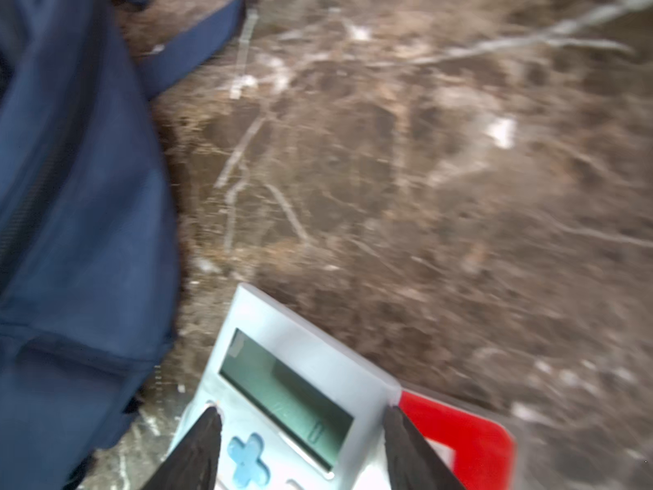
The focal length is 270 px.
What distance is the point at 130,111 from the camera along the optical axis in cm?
12.7

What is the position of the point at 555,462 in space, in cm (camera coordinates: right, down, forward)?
(8.1, 7.3, 10.7)

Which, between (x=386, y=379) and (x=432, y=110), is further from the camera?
(x=432, y=110)

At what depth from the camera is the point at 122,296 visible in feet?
0.403

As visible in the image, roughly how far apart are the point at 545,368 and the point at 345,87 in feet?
0.446

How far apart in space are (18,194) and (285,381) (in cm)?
12.3

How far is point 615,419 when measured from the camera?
0.342 ft

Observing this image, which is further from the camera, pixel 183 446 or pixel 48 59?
pixel 48 59

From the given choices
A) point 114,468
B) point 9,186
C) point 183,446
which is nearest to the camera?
point 183,446

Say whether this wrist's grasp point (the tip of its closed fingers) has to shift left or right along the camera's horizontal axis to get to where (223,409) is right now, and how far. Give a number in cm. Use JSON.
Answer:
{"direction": "left", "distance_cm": 3.5}

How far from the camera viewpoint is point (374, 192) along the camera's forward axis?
128 millimetres

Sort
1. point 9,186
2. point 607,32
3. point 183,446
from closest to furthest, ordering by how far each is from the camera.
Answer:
point 183,446, point 9,186, point 607,32

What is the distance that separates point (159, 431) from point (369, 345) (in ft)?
0.411

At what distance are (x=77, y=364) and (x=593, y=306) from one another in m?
0.210

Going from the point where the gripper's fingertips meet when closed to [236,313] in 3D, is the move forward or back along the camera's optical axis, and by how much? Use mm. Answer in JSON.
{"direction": "forward", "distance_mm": 28}

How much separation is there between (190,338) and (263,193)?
0.084 m

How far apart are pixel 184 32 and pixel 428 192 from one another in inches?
6.50

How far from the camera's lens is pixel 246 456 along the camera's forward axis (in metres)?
0.112

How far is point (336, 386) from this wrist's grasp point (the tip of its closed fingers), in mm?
18

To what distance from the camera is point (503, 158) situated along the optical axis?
4.62 inches

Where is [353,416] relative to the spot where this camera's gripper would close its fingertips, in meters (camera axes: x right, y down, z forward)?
(0.020, 0.008, 0.008)

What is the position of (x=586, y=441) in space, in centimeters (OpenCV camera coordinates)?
(9.0, 6.4, 10.6)

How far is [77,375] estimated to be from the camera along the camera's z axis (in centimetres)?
11.3

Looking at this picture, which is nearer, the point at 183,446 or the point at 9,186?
the point at 183,446

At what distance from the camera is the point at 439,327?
0.118m

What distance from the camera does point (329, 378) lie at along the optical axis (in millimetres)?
106

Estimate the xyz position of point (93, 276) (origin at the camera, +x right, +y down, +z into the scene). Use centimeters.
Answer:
(-10.8, 1.4, 11.7)
